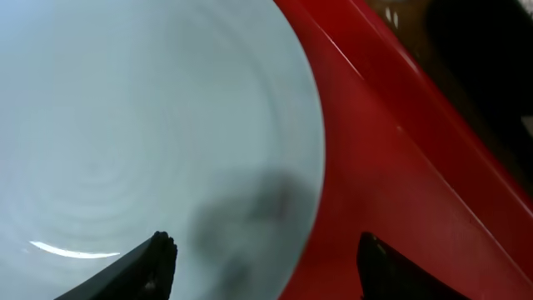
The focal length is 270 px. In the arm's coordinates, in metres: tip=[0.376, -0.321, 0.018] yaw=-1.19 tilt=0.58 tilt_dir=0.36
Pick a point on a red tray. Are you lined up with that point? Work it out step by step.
Red tray: pixel (391, 192)
Going straight down, the gripper lands at: (264, 242)
Error right in the picture ≈ 0.056 m
Error up in the picture ≈ 0.019 m
Picture right, in the arm's axes = (cos(yaw), sin(yaw)) = (cos(-1.19), sin(-1.19)) = (0.372, -0.928)
Picture up, in the arm's axes = (-sin(yaw), cos(yaw)) = (0.928, 0.372)
Move = error right × picture right + error up × picture up = 0.056 × (0.372, -0.928) + 0.019 × (0.928, 0.372) = (0.038, -0.045) m
New position = tip + move = (0.376, -0.321) + (0.038, -0.045) = (0.414, -0.366) m
Distance to move = √(0.038² + (-0.045)²) = 0.059 m
Lined up (within 0.02 m)? 0.059 ≥ 0.02, so no
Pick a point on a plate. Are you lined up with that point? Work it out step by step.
Plate: pixel (125, 125)
Going straight down, the gripper lands at: (264, 242)
Error right in the picture ≈ -0.058 m
Error up in the picture ≈ 0.045 m
Picture right, in the arm's axes = (cos(yaw), sin(yaw)) = (cos(-1.19), sin(-1.19)) = (0.372, -0.928)
Picture up, in the arm's axes = (-sin(yaw), cos(yaw)) = (0.928, 0.372)
Move = error right × picture right + error up × picture up = -0.058 × (0.372, -0.928) + 0.045 × (0.928, 0.372) = (0.020, 0.071) m
New position = tip + move = (0.376, -0.321) + (0.020, 0.071) = (0.396, -0.250) m
Distance to move = √(0.020² + 0.071²) = 0.074 m
Lined up (within 0.02 m)? 0.074 ≥ 0.02, so no
